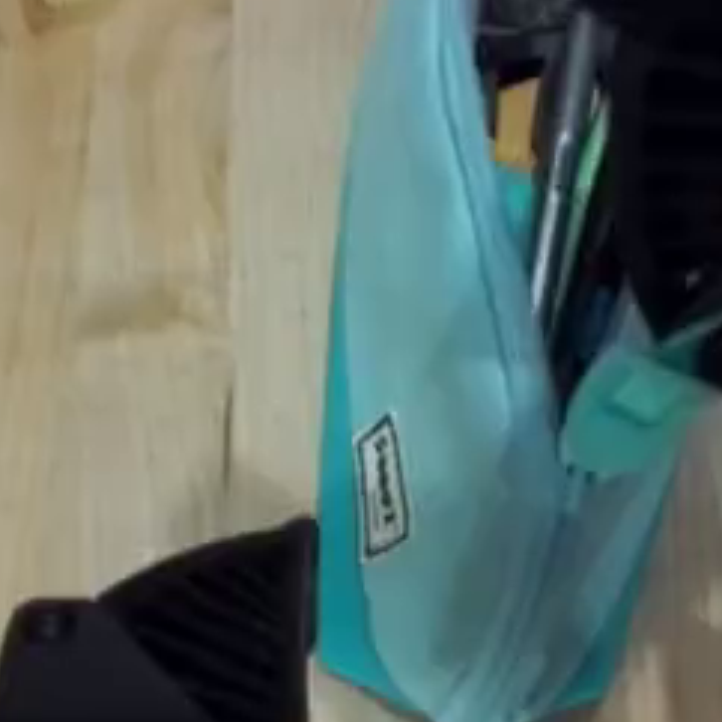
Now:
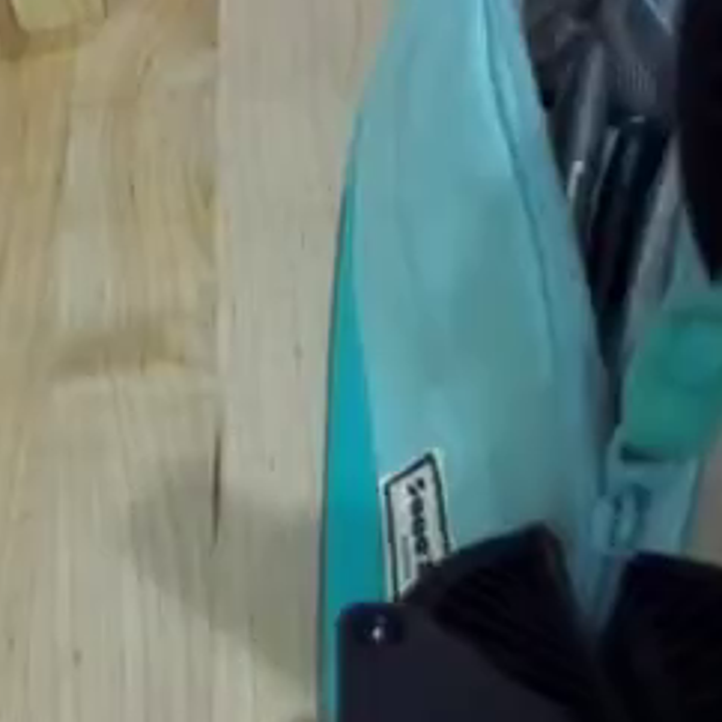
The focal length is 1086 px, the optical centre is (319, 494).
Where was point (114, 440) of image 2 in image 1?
[134, 395]
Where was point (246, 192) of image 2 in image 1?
[257, 157]
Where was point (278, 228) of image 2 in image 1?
[287, 191]
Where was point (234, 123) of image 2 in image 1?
[246, 91]
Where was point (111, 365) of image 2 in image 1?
[131, 325]
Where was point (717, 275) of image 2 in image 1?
moved
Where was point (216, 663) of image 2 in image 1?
hidden
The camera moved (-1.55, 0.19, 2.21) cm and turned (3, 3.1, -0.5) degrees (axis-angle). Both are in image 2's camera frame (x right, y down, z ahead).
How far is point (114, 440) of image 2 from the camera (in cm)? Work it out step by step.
In image 1: (134, 395)
Lens distortion: small
With the camera's turn undone = (134, 395) rotated by (-3, -3.1, 0.5) degrees = (74, 449)
Parallax in x = 74 - 114 = -40 px
Pixels from centre = 74 - 319 = -245 px
Depth = (focal length * move right - pixels from centre * move ahead) / parallax = (1086 * (-1.55) - (-245) * 2.21) / (-40) = (-1683.3 - (-541.45)) / (-40) = -1141.85 / (-40) = 28.5 cm
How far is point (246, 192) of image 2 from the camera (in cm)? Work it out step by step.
In image 1: (257, 157)
Lens distortion: small
With the camera's turn undone = (257, 157) rotated by (-3, -3.1, 0.5) degrees = (202, 216)
Parallax in x = 202 - 246 = -44 px
Pixels from centre = 202 - 319 = -117 px
Depth = (focal length * move right - pixels from centre * move ahead) / parallax = (1086 * (-1.55) - (-117) * 2.21) / (-44) = (-1683.3 - (-258.57)) / (-44) = -1424.73 / (-44) = 32.4 cm
